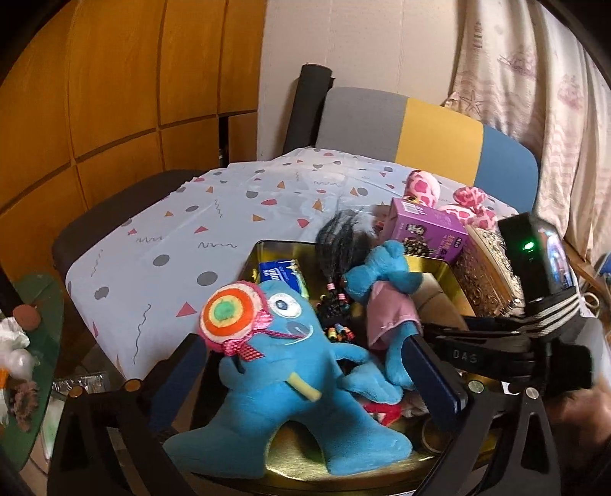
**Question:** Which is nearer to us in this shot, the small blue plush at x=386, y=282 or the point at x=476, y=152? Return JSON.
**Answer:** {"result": "small blue plush at x=386, y=282"}

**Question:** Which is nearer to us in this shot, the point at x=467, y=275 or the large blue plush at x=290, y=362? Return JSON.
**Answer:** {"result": "large blue plush at x=290, y=362"}

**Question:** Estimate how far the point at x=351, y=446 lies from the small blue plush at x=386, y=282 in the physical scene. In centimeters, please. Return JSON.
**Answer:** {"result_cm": 14.5}

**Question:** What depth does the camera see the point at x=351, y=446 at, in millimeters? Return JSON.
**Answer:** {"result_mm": 118}

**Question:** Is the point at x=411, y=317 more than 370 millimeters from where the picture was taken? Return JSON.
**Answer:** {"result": false}

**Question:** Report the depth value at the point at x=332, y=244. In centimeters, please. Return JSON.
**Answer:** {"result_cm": 26.1}

